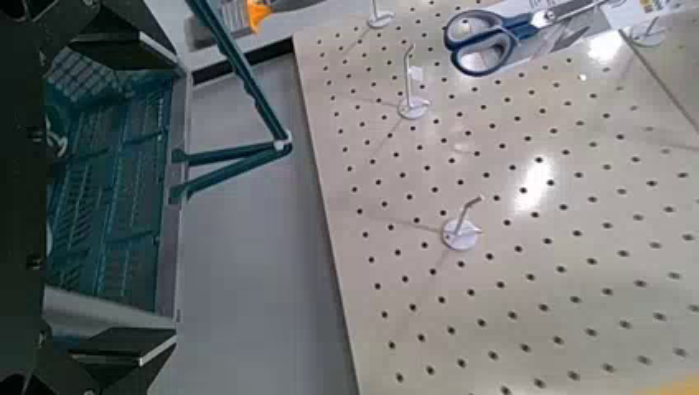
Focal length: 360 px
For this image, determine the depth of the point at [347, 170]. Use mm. 432
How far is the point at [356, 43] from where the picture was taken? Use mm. 517
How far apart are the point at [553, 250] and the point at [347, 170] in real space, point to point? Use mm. 235
